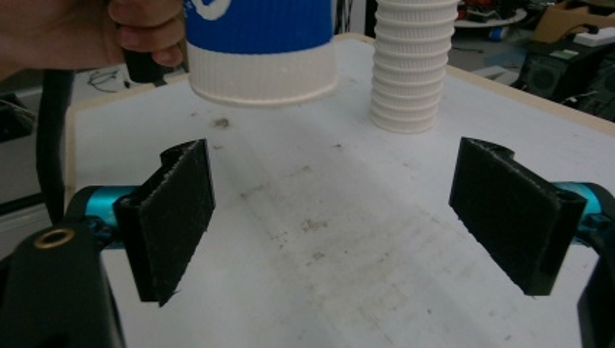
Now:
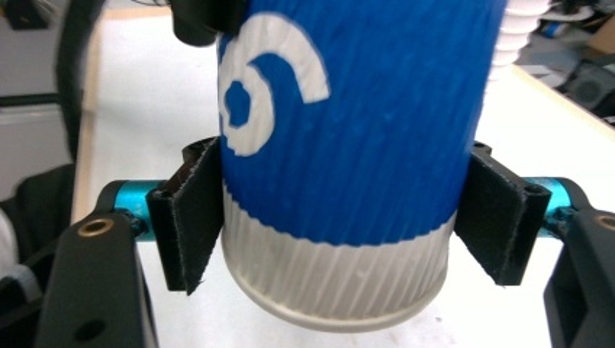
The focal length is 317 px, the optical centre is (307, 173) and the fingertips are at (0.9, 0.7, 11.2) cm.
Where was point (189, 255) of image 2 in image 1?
[161, 266]
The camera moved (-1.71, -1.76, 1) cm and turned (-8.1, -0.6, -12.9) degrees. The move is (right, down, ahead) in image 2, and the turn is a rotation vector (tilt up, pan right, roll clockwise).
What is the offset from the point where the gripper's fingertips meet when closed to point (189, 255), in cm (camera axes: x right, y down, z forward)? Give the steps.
In image 1: (161, 266)
Lens distortion: small
With the camera's turn undone = (161, 266) rotated by (8.1, 0.6, 12.9) degrees = (157, 186)
Shift in y = 186 − 255 = -69 px
Pixels from centre = 186 − 173 = 13 px
Depth = (focal length × move down − pixels from centre × move ahead) / shift = (317 × (-1.76) − 13 × 1) / (-69) = (-557.92 − 13) / (-69) = -570.92 / (-69) = 8.3 cm
Right of the camera = (x − centre x) × depth / focal length = (189 − 307) × 8.3 / 317 = -3.1 cm
Down from the camera = (y − centre y) × depth / focal length = (255 − 173) × 8.3 / 317 = 2.1 cm
Offset = (right, down, depth) − fingertips = (-3.1, 2.1, 8.3) − (0.9, 0.7, 11.2) = (-4.0, 1.4, -2.9) cm
Between the fingers? maybe
